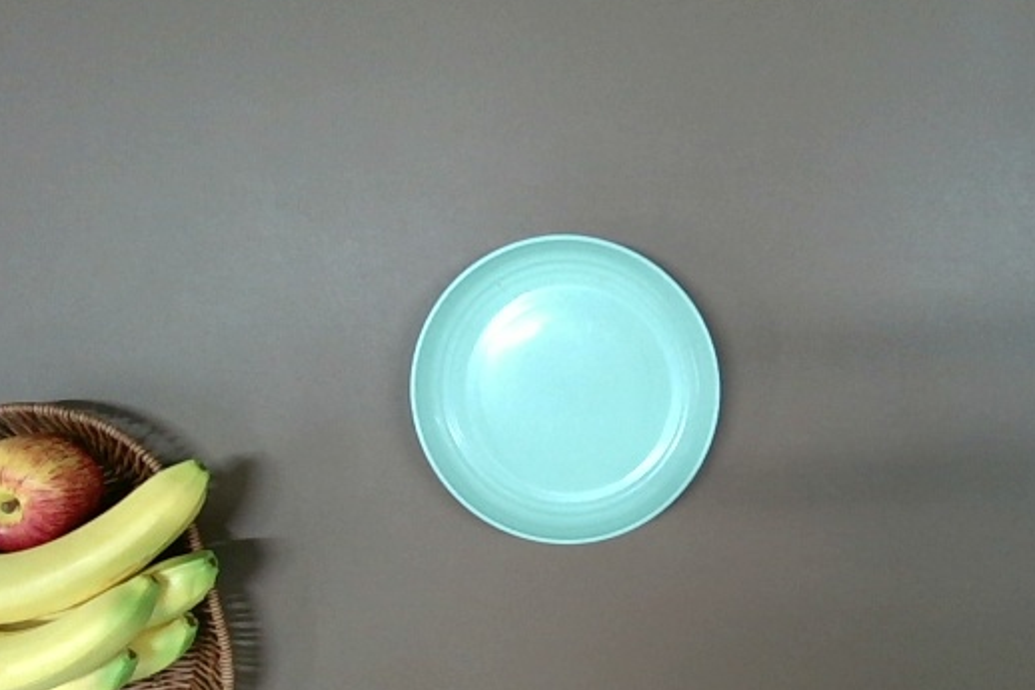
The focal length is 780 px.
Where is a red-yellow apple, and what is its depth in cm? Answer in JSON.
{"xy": [28, 489], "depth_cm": 46.6}
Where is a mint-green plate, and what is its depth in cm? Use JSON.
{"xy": [566, 369], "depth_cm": 51.1}
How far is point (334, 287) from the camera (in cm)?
51.0
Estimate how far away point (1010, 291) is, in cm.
50.3
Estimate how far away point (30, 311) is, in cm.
51.6
